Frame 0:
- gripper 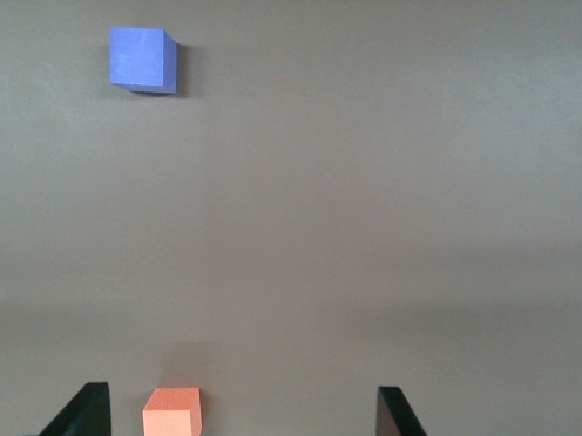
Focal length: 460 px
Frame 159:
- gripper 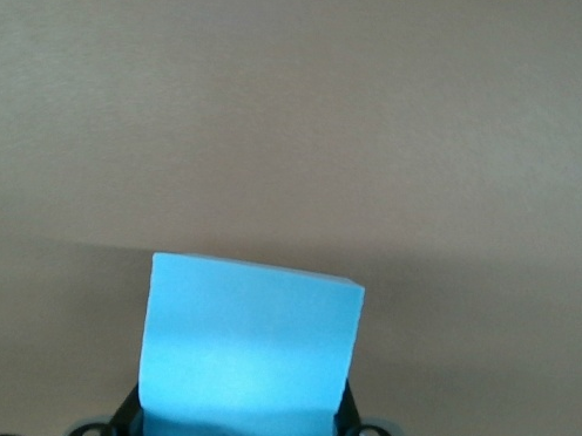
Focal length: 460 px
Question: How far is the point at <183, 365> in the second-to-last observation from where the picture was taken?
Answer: Roughly 60.5 centimetres from the viewpoint.

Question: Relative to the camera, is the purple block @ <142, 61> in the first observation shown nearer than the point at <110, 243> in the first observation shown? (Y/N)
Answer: Y.

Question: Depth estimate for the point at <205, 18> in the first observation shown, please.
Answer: Maybe 54.6 centimetres.

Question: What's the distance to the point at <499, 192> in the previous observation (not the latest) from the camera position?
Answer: Roughly 58.1 centimetres from the viewpoint.

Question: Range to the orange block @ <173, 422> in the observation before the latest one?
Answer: It's roughly 55.4 centimetres from the lens.

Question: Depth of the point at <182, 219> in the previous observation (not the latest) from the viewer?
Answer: Approximately 57.8 centimetres.

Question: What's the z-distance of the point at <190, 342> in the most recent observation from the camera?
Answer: 12.8 centimetres or so.

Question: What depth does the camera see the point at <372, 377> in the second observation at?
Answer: About 21.3 centimetres.

